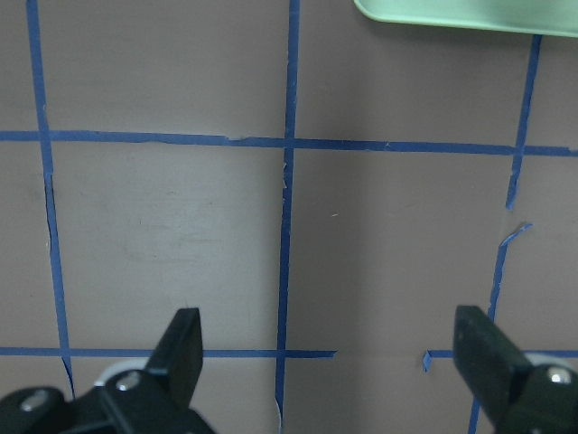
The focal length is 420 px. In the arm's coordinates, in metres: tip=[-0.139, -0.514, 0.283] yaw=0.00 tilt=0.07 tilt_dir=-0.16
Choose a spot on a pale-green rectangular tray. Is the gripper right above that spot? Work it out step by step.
Pale-green rectangular tray: pixel (540, 17)
Spot straight below the gripper: (294, 194)
Error right in the image ≈ 0.241 m
Error up in the image ≈ 0.167 m
Image right, in the arm's axes = (cos(yaw), sin(yaw)) = (cos(0.00), sin(0.00)) = (1.000, 0.000)
Image up, in the arm's axes = (-sin(yaw), cos(yaw)) = (0.000, 1.000)
Move = error right × image right + error up × image up = 0.241 × (1.000, 0.000) + 0.167 × (0.000, 1.000) = (0.241, 0.167) m
Target = tip + move = (-0.139, -0.514) + (0.241, 0.167) = (0.102, -0.347) m
Length of the move = √(0.241² + 0.167²) = 0.293 m
Lined up (within 0.02 m)? 0.293 ≥ 0.02, so no
